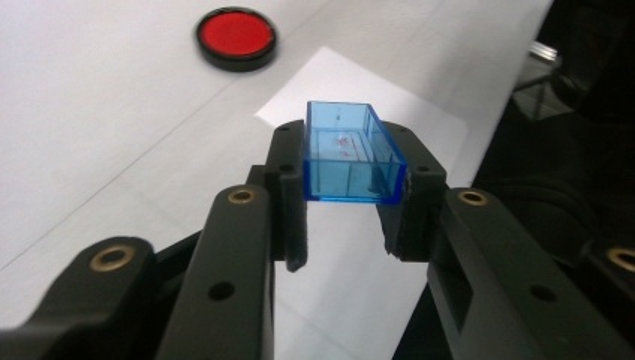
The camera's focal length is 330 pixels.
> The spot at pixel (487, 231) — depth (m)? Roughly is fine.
0.07 m
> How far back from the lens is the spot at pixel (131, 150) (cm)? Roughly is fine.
22 cm
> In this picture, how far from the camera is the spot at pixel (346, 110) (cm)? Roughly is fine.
12 cm
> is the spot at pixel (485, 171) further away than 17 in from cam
nope
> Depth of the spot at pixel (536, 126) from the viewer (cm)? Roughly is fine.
31 cm
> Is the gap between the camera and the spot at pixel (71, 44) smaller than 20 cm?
nope
